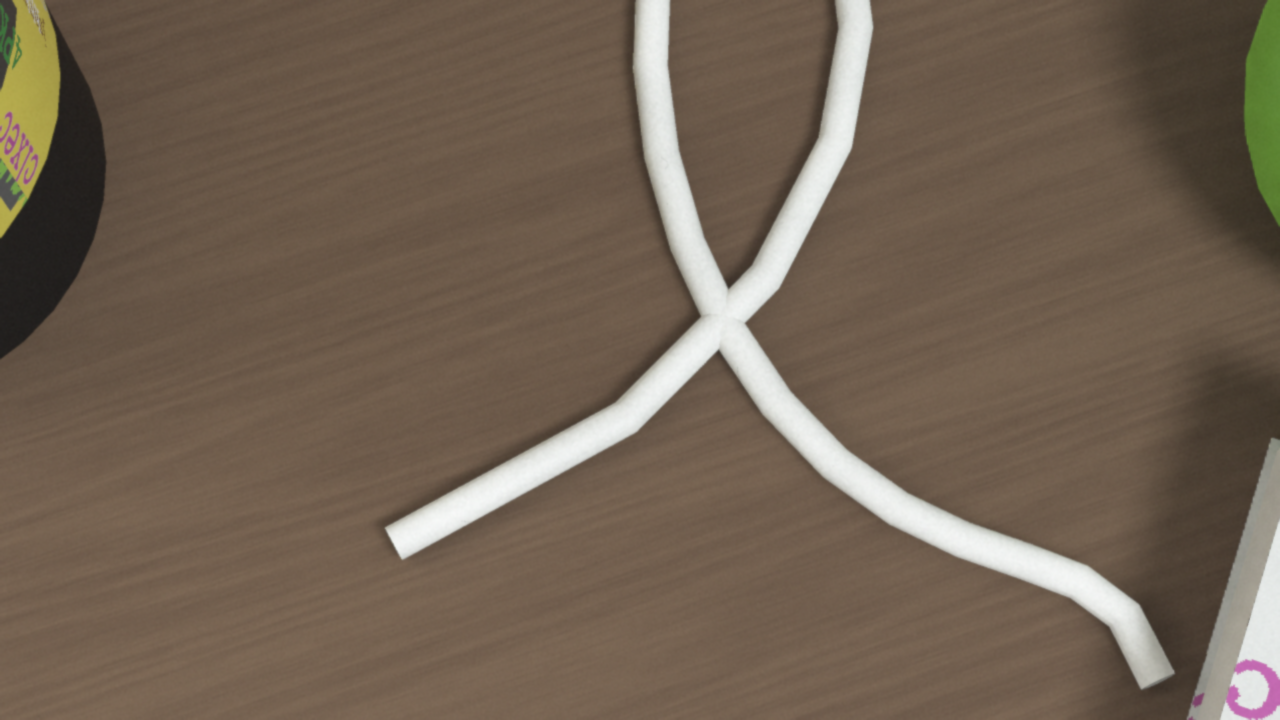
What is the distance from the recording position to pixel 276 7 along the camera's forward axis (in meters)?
0.480

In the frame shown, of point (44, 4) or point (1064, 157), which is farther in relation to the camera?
point (1064, 157)

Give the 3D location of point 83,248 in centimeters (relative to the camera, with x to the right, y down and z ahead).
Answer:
(-10.1, -2.0, 46.3)

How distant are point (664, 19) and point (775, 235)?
0.156 feet

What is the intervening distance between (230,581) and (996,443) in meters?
0.138

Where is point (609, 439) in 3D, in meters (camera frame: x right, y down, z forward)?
(-0.005, 0.014, 0.451)

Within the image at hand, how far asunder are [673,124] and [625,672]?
0.333ft

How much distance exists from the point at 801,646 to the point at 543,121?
10.9cm

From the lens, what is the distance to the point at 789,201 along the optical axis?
46.3cm

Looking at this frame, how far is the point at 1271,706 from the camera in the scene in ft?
1.339

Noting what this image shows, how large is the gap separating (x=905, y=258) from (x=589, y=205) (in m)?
0.059

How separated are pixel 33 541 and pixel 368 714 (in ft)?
0.222

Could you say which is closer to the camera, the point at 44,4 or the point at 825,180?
the point at 44,4

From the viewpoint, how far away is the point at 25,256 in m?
0.438

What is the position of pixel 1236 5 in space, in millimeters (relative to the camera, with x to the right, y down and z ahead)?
(113, -67, 481)

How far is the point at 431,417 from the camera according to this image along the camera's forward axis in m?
0.457

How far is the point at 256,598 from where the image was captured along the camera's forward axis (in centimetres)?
44.7

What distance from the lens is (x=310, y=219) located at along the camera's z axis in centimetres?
46.8

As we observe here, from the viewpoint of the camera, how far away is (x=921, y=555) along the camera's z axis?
450mm

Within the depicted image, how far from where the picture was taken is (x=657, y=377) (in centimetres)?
45.3
